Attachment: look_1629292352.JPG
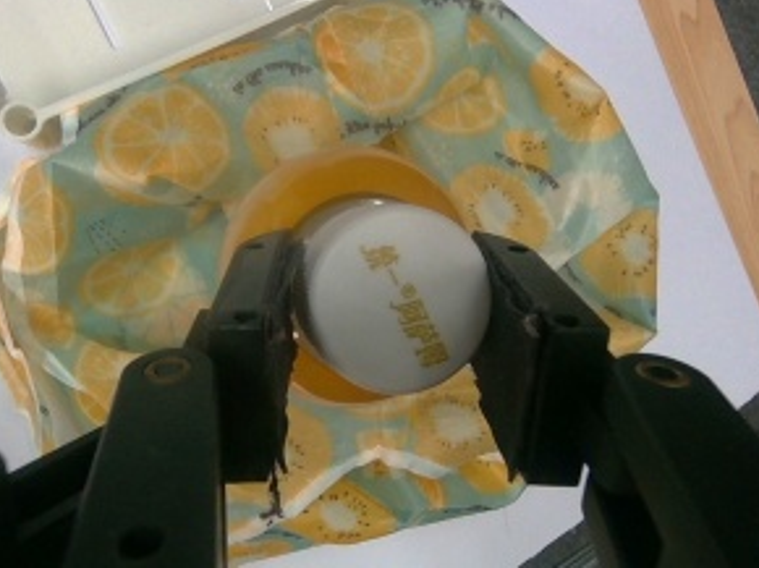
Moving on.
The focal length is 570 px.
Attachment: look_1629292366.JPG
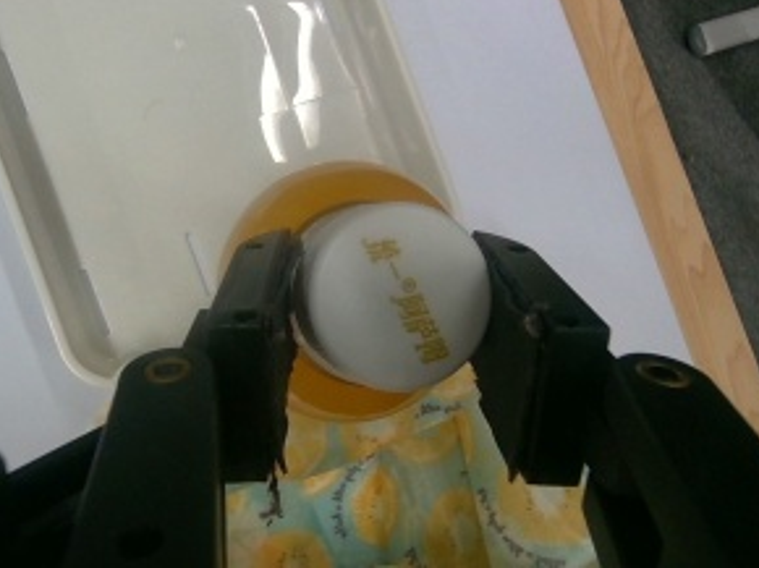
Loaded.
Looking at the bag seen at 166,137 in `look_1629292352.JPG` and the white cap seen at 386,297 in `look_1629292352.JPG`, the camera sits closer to the white cap.
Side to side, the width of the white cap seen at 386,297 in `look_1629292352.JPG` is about 2.9 centimetres.
